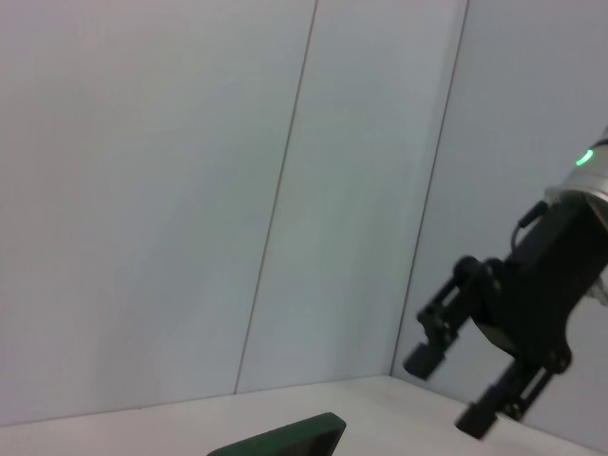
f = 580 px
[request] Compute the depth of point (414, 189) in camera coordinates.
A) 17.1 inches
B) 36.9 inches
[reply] B) 36.9 inches
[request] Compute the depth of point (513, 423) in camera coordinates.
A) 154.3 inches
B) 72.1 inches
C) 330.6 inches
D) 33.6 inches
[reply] D) 33.6 inches
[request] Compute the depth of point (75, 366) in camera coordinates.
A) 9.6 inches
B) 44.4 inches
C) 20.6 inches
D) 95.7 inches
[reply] C) 20.6 inches
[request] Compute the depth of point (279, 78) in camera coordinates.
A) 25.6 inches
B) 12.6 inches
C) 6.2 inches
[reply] A) 25.6 inches
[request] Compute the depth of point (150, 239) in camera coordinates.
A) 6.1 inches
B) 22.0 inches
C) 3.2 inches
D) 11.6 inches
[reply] B) 22.0 inches
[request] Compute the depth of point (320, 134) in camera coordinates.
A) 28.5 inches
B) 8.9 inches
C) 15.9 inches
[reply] A) 28.5 inches
